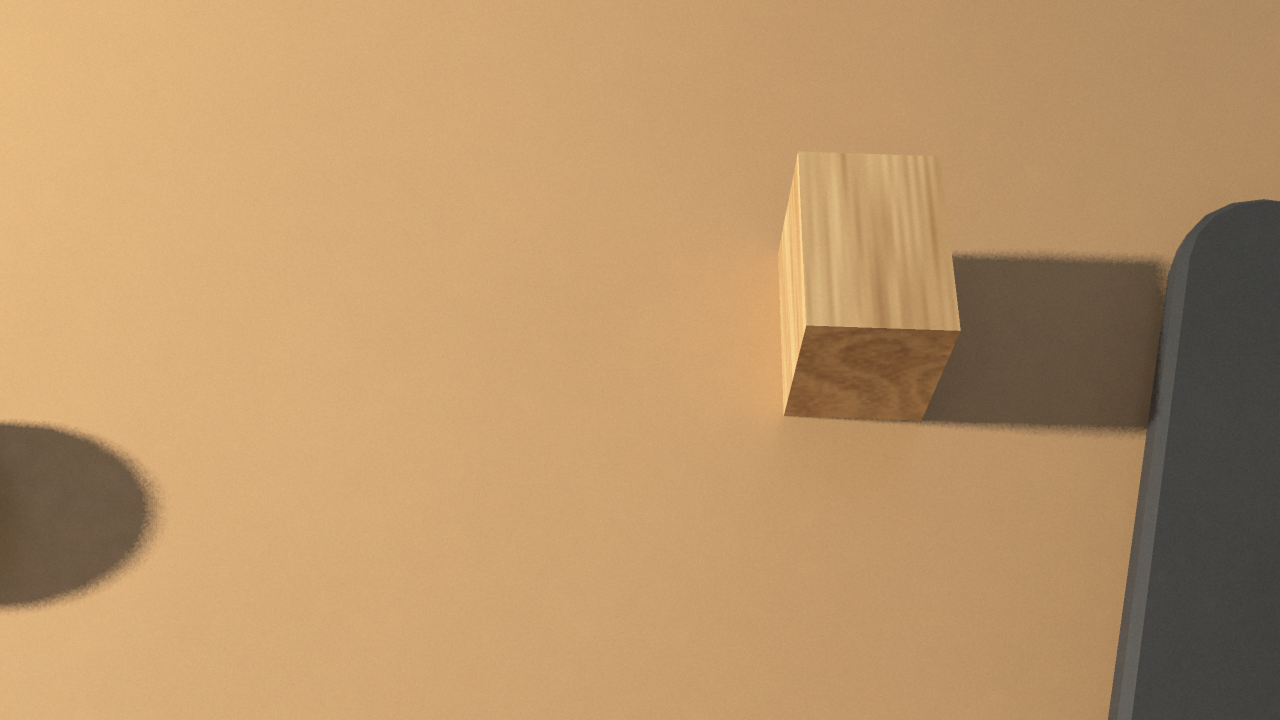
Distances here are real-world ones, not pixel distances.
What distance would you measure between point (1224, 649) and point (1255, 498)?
0.034m

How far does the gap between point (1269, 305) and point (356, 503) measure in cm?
20.3

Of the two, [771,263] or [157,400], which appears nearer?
[157,400]

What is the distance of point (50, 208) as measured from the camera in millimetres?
313

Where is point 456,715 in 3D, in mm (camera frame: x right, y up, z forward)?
(-35, -68, 254)

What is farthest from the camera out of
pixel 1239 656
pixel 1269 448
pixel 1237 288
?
pixel 1237 288

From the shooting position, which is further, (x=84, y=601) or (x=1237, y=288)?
(x=1237, y=288)

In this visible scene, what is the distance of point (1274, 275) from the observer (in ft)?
0.982

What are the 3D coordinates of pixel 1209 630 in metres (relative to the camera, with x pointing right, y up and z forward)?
(0.109, -0.052, 0.256)

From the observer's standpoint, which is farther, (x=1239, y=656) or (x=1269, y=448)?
(x=1269, y=448)

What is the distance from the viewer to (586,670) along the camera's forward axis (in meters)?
0.259

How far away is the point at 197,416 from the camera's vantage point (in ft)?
0.937

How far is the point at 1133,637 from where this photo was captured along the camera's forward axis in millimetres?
256

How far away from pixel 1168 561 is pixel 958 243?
89 millimetres

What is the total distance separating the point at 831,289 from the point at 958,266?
6.1 cm

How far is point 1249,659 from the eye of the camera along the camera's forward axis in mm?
254

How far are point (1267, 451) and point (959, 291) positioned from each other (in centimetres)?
7.3

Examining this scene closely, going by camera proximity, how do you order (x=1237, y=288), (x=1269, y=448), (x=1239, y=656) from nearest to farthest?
(x=1239, y=656) → (x=1269, y=448) → (x=1237, y=288)

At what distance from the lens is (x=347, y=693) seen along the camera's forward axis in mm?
256

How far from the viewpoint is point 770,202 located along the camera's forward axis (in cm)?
31.9

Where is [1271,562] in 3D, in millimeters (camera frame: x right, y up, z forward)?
(125, -40, 264)

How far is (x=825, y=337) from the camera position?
0.857 feet
